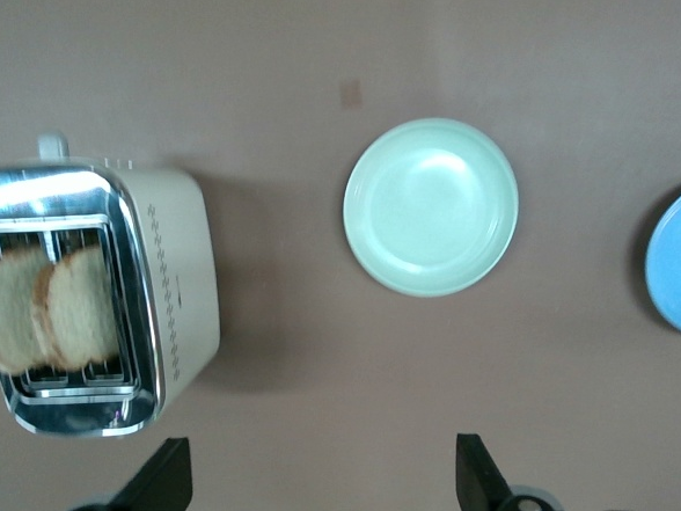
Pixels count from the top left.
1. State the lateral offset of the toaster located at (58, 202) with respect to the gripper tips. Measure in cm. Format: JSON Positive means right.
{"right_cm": -23.5}
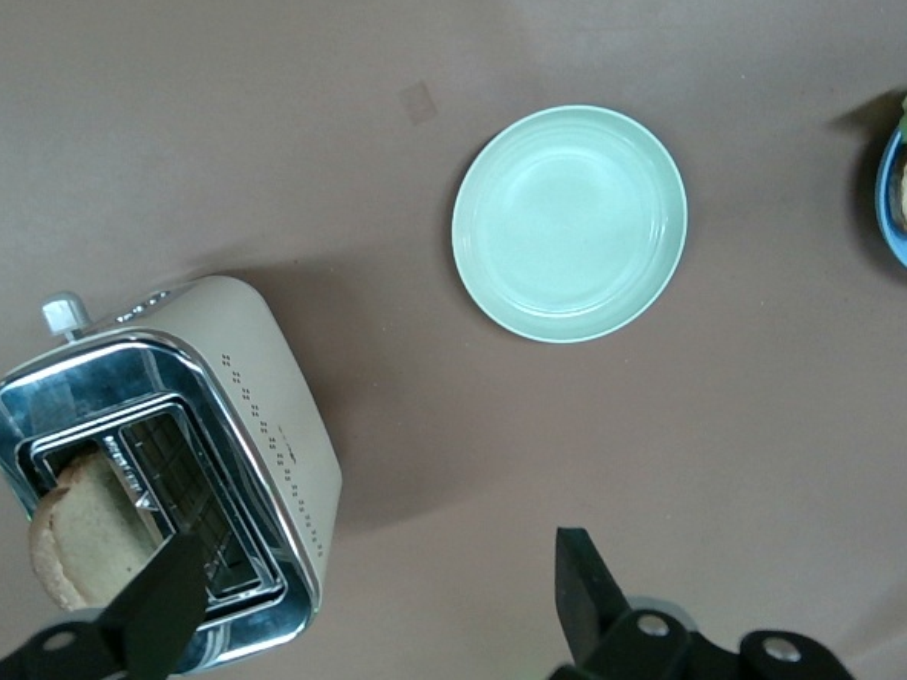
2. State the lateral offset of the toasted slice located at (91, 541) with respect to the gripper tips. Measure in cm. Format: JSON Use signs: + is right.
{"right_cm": -19.1}
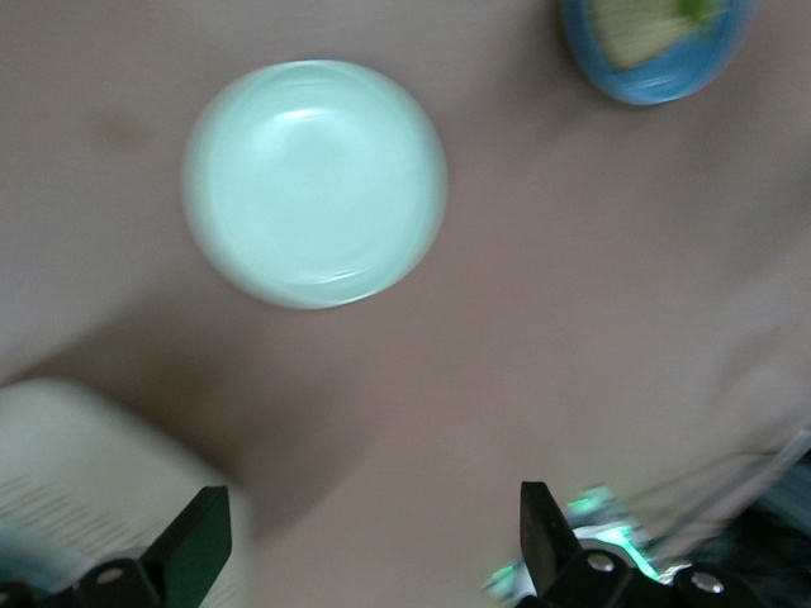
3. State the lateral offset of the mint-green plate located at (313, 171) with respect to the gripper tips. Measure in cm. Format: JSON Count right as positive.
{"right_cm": -7.2}
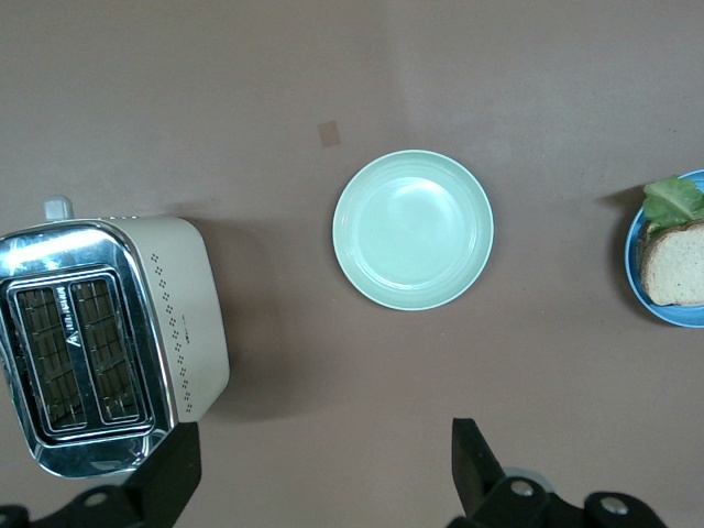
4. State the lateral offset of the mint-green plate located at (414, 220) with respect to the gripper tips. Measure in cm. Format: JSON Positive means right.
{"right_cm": 8.4}
